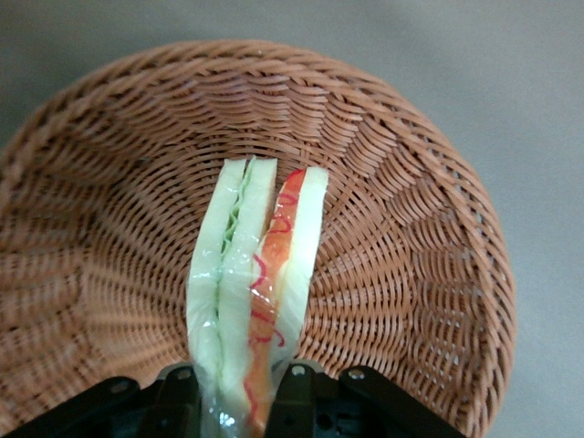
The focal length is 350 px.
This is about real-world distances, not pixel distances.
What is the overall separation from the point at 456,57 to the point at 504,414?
0.242 metres

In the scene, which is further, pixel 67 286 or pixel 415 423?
pixel 67 286

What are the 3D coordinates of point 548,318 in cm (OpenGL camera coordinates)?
(17.0, -6.4, -23.6)

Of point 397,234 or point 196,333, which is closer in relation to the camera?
point 196,333

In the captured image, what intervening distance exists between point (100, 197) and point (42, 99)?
7.4 cm

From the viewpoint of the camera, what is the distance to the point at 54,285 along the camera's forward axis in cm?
21.9

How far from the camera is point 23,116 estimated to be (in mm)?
224

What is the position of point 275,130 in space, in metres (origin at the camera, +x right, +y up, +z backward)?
(-0.011, 0.055, -0.208)

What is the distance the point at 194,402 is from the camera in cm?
10.5

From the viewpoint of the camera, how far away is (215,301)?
0.131m

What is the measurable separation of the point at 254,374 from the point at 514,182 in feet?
0.654

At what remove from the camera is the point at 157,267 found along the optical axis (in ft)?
0.733

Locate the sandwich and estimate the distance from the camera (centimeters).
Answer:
(260, 275), 13.3 centimeters

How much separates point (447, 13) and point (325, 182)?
5.58 inches

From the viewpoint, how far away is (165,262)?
0.731 feet

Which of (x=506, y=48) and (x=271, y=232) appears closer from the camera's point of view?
(x=271, y=232)

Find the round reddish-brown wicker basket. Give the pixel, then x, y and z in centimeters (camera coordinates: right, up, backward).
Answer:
(410, 228), at (6.8, -0.3, -20.8)

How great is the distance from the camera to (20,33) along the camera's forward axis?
217 millimetres

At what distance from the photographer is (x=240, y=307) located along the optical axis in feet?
0.424
